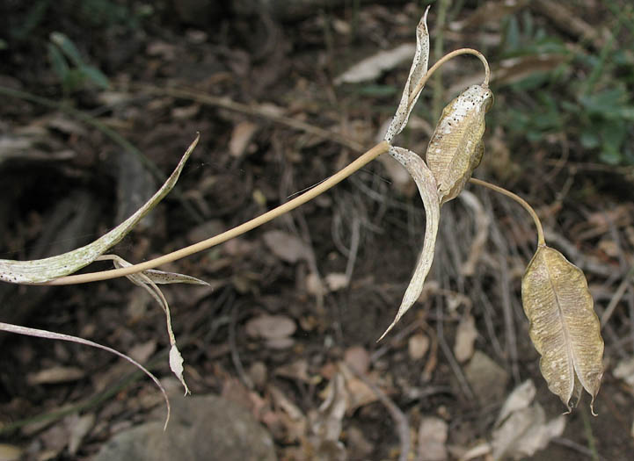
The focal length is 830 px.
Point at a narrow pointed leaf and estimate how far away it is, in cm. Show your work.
Location: (430, 226)
Edge pixels: (379, 340), (421, 159)
Size in pixels = √((421 - 379)² + (340 - 159)²) = 186 px
True size ≈ 4.6 cm
Depth = focal length × true size / size in pixels = 830 × 4.6 / 186 = 20.5 cm
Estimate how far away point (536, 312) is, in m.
0.218
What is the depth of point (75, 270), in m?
0.212
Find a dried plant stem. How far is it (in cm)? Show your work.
Location: (234, 231)
Edge pixels: (41, 284), (387, 149)
Size in pixels = √((387 - 41)² + (284 - 149)²) = 371 px
True size ≈ 9.1 cm
Depth = focal length × true size / size in pixels = 830 × 9.1 / 371 = 20.4 cm
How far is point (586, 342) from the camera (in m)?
0.218
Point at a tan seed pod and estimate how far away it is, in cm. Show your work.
Location: (564, 326)
Edge pixels: (542, 245), (590, 406)
Size in pixels = √((590 - 542)² + (406 - 245)²) = 168 px
True size ≈ 4.4 cm
Depth = focal length × true size / size in pixels = 830 × 4.4 / 168 = 21.7 cm
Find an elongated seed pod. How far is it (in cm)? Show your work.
Location: (459, 140)
Edge pixels: (440, 203), (477, 85)
Size in pixels = √((477 - 440)² + (203 - 85)²) = 124 px
True size ≈ 3.1 cm
Depth = focal length × true size / size in pixels = 830 × 3.1 / 124 = 20.8 cm
